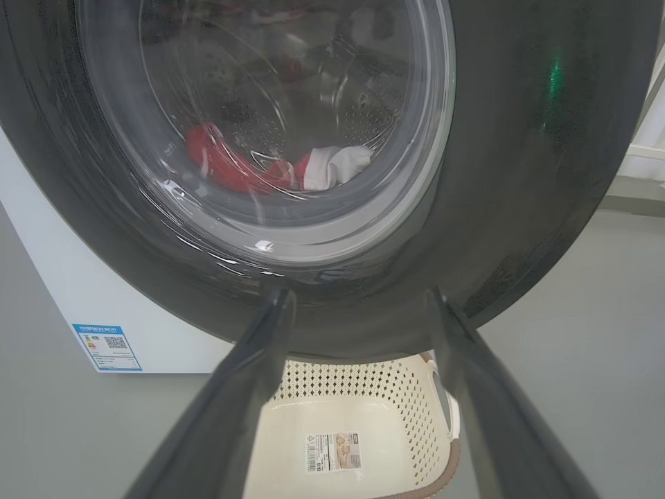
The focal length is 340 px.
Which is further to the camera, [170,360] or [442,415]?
[170,360]

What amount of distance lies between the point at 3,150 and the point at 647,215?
1.920 metres

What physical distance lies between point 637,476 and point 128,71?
35.14 inches

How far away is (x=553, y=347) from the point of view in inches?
27.17

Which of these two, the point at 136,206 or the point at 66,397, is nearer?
the point at 136,206

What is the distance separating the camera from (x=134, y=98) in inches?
14.25

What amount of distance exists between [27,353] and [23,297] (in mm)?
172

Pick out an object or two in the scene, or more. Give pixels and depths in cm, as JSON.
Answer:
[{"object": "clothes", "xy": [242, 170], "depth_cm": 43.9}]

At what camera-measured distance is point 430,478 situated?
380mm

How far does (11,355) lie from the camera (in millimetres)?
619

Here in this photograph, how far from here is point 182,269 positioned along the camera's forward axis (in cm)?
39.0

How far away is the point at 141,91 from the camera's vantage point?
37.0 centimetres

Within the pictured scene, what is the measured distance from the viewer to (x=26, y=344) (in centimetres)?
63.9

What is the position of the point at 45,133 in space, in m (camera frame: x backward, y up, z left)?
(-0.323, 0.106, 0.261)

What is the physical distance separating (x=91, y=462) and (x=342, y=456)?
1.185ft

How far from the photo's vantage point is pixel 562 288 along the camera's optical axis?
867 millimetres

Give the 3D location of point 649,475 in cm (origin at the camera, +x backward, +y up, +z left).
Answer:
(-47.1, -37.1, -52.1)
